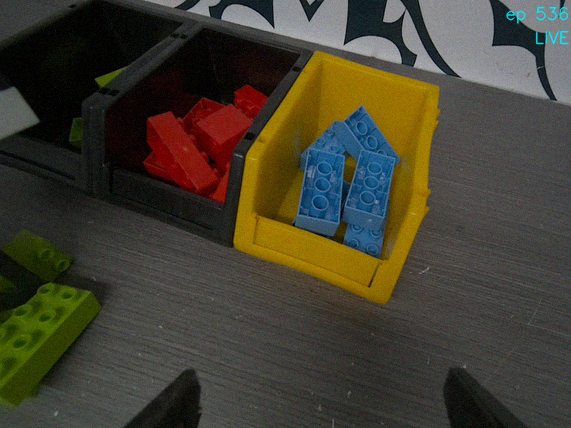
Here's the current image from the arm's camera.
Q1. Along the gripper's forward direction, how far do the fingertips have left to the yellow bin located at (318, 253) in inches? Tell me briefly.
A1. The yellow bin located at (318, 253): 4.1 inches.

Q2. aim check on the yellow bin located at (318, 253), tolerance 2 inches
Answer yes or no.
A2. yes

